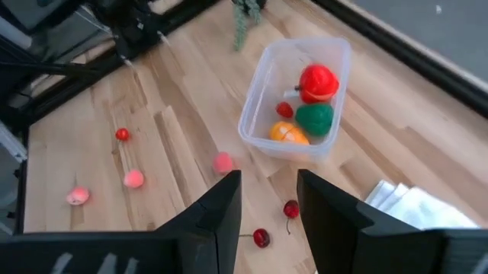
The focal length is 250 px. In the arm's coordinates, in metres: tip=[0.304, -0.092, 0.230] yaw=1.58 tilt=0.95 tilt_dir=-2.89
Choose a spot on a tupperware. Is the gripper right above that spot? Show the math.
Tupperware: at (252, 131)
Going straight down, the gripper lands at: (320, 249)
Error right in the picture ≈ -0.064 m
Error up in the picture ≈ 0.142 m
Picture right, in the arm's axes = (cos(yaw), sin(yaw)) = (cos(1.58), sin(1.58)) = (-0.009, 1.000)
Picture up, in the arm's axes = (-sin(yaw), cos(yaw)) = (-1.000, -0.009)
Move = error right × picture right + error up × picture up = -0.064 × (-0.009, 1.000) + 0.142 × (-1.000, -0.009) = (-0.141, -0.065) m
Target = tip + move = (0.304, -0.092) + (-0.141, -0.065) = (0.163, -0.157) m
Length of the move = √((-0.141)² + (-0.065)²) = 0.155 m
Lined up (within 0.02 m)? 0.155 ≥ 0.02, so no
